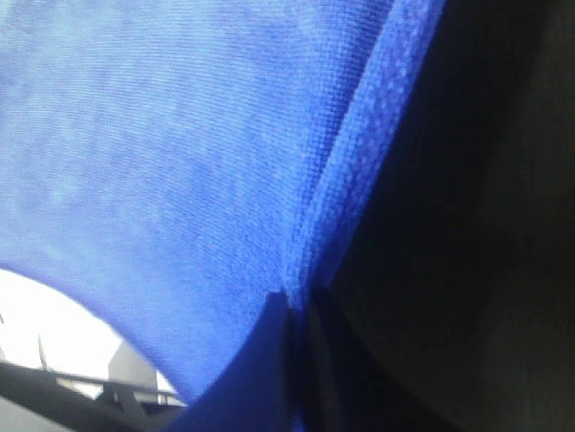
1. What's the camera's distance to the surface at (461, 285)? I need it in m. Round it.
0.15m
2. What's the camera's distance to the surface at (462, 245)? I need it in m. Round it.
0.14m
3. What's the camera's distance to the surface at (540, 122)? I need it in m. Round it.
0.12m
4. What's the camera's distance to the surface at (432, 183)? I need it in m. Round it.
0.14m
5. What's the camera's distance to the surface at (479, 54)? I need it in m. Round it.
0.12m
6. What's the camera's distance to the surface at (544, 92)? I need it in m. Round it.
0.12m
